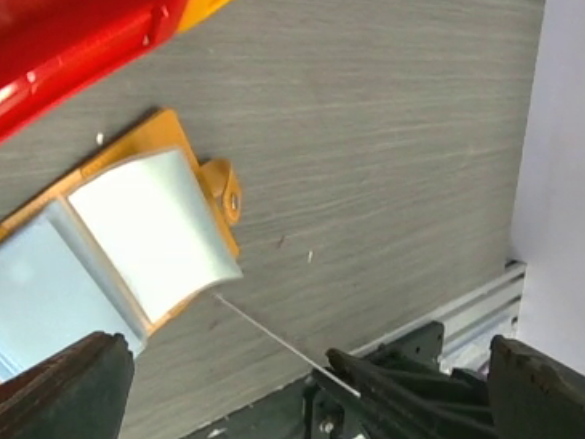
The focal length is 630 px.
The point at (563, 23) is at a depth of 27 in.
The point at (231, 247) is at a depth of 15 in.
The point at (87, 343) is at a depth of 5 in.
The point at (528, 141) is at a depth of 28 in.
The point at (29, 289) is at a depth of 11 in.
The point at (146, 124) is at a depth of 13 in.
